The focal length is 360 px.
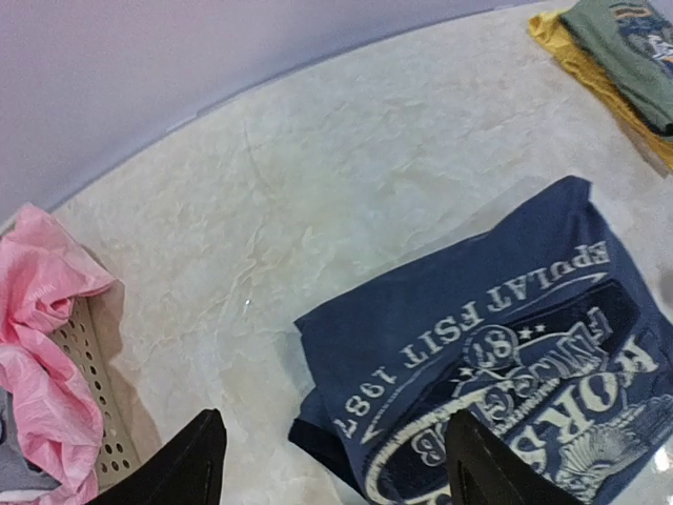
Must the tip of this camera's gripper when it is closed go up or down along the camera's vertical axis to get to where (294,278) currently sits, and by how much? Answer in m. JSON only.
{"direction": "up", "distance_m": 0.026}

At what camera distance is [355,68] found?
391mm

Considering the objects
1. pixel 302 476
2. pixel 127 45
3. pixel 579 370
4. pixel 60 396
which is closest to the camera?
pixel 60 396

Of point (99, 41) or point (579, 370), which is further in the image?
point (99, 41)

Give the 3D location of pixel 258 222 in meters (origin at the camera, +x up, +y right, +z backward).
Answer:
(0.022, -0.069, -0.322)

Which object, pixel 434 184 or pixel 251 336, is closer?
pixel 251 336

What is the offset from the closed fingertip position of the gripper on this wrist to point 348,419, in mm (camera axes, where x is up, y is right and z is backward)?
(-64, 9, -130)

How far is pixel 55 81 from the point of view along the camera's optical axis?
27.4 centimetres

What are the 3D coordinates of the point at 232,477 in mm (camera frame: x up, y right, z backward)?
(-183, -80, -236)

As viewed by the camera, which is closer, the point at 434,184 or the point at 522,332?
the point at 522,332

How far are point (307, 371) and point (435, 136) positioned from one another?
0.251 meters

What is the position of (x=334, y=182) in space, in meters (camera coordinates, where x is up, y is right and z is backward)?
(0.060, 0.001, -0.329)

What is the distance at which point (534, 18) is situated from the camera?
37.6 cm

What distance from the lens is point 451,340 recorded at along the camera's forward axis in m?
0.227

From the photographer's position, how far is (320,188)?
328 millimetres

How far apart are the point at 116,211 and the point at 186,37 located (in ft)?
0.686

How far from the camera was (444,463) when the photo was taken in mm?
196

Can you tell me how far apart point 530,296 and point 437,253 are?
75 mm

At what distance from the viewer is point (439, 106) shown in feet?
1.155

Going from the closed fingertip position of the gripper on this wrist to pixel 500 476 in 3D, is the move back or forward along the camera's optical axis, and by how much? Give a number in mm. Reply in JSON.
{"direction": "back", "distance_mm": 34}

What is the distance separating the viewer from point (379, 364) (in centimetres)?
23.1

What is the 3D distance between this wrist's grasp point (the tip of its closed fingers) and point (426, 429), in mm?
146

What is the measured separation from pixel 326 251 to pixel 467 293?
0.123 metres

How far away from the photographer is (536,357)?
0.210 meters

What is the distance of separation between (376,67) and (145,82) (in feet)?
0.886

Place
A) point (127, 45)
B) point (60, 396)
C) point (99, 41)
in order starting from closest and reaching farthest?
point (60, 396), point (99, 41), point (127, 45)

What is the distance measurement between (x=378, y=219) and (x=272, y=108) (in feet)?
0.602
